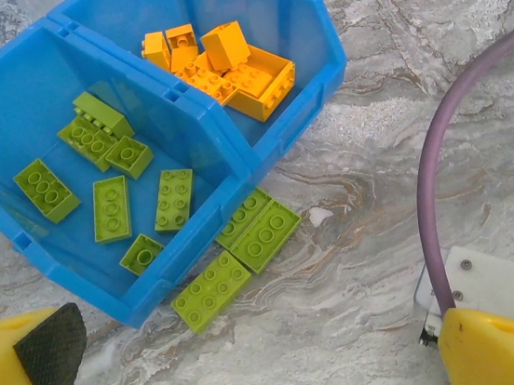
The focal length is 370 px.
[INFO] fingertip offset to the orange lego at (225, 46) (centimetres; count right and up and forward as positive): [-3.3, 4.5, 33.8]
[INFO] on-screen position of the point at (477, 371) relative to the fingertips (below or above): below
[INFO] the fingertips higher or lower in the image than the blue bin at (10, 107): lower
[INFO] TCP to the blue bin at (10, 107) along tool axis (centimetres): 27.2
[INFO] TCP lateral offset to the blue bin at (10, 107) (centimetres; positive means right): -23.3
